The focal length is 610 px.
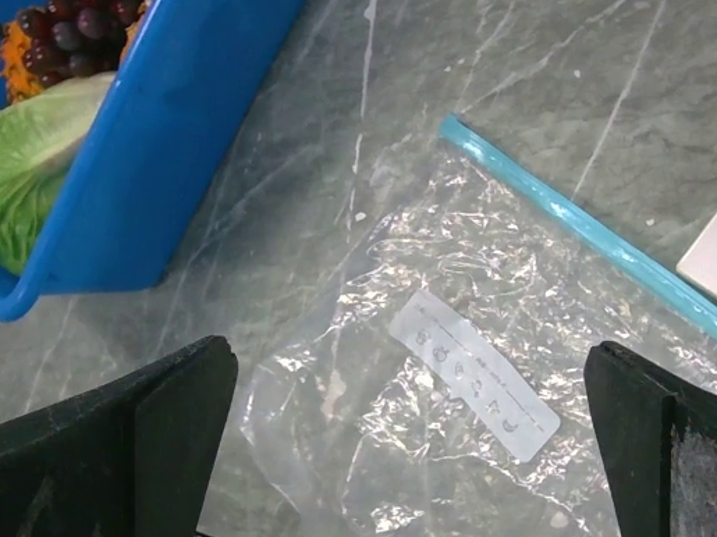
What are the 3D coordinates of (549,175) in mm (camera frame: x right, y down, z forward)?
(121, -59, 371)

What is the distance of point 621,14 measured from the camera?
1.179 feet

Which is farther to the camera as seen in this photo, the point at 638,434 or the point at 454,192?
the point at 454,192

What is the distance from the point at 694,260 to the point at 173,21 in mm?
351

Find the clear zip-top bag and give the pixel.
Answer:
(443, 465)

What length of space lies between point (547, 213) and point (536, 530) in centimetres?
19.2

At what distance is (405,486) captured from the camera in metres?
0.395

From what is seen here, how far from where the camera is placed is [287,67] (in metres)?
0.510

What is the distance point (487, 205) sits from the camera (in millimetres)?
391

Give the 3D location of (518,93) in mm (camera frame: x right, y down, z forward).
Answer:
(106, -115, 391)

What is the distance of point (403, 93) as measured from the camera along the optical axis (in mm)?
443

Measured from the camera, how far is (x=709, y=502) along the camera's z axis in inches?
3.05

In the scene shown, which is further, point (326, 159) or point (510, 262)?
point (326, 159)

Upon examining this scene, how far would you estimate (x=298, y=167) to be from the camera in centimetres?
48.8

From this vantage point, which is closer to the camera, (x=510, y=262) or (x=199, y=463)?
(x=199, y=463)

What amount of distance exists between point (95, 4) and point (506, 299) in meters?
0.362

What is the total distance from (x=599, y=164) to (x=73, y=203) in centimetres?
34.5

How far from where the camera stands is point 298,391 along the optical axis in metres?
0.456
